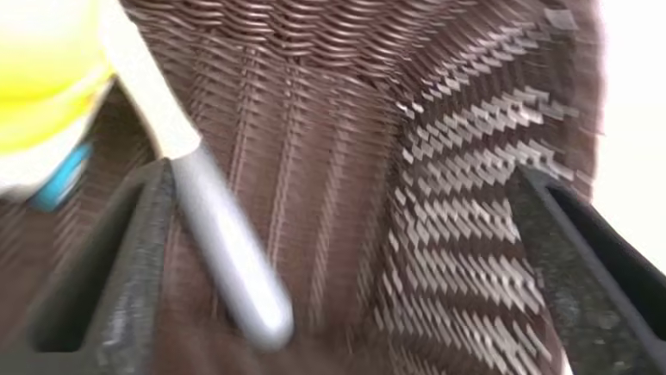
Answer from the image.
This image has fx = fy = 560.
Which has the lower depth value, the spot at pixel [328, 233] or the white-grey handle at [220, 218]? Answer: The white-grey handle at [220, 218].
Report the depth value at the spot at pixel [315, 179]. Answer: 10.7 in.
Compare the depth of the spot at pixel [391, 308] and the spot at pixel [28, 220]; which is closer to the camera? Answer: The spot at pixel [28, 220].
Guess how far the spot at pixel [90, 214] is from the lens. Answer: 9.0 in.
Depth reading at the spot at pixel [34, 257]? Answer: 8.6 in.
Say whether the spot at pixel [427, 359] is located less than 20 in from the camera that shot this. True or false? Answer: True.
